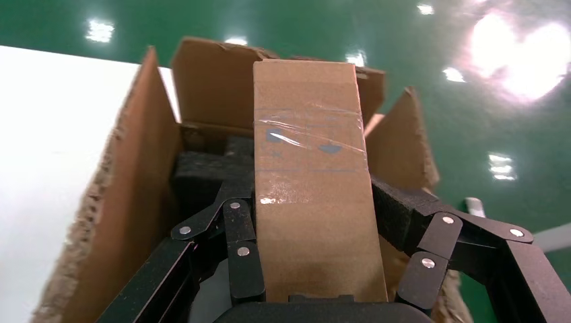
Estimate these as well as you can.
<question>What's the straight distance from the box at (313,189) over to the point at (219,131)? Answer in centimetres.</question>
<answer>35.7 cm.</answer>
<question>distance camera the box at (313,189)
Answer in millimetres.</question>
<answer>126 mm.</answer>
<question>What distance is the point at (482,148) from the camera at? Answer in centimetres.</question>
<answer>165.4 cm.</answer>
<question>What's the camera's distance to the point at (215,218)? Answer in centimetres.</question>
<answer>11.3 cm.</answer>
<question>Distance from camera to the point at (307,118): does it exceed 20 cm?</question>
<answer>No.</answer>
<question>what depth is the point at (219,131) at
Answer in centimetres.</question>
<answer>45.7 cm.</answer>
